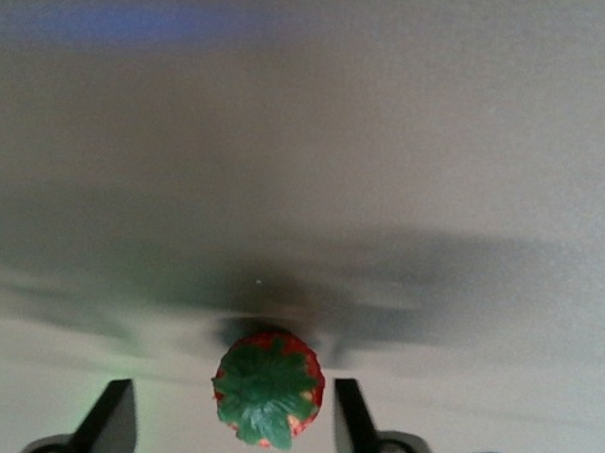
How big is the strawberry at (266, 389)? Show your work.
True size ≈ 3.1 cm
Opposite edges: (233, 429), (306, 343)
Size in the image = sqrt((306 - 233)^2 + (429 - 343)^2) = 113 px
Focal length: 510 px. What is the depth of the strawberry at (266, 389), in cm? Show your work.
Depth = focal length * true size / size in the image = 510 * 3.1 / 113 = 14.0 cm
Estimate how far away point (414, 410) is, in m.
0.196
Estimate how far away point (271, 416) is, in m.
0.135
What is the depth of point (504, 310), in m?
0.132
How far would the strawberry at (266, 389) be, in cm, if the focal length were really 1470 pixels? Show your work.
Depth = focal length * true size / size in the image = 1470 * 3.1 / 113 = 40.3 cm
